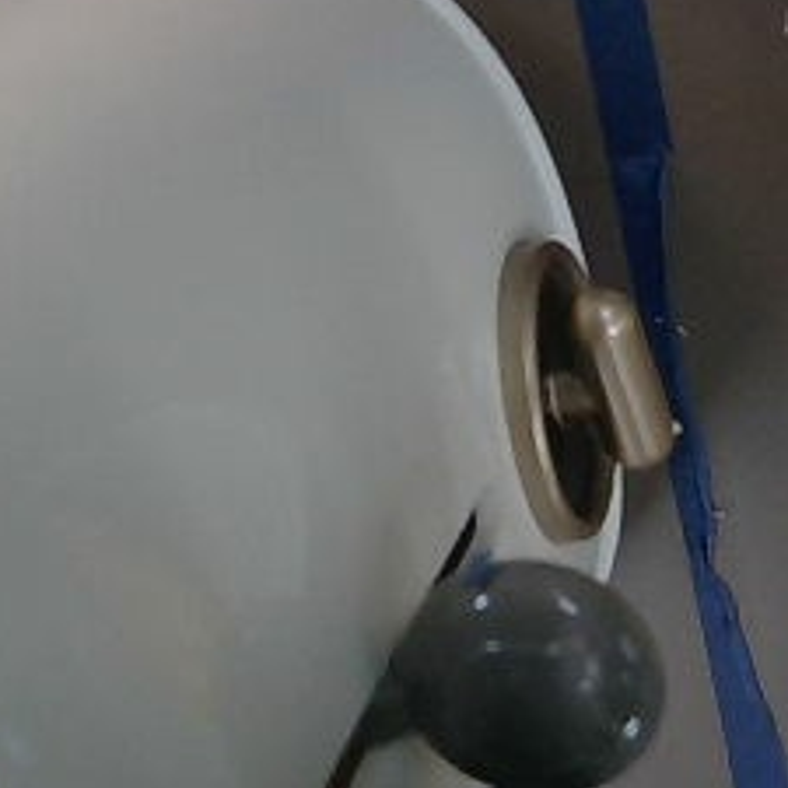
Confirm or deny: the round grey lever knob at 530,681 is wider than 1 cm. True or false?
true

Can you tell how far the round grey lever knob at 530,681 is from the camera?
15.9 cm

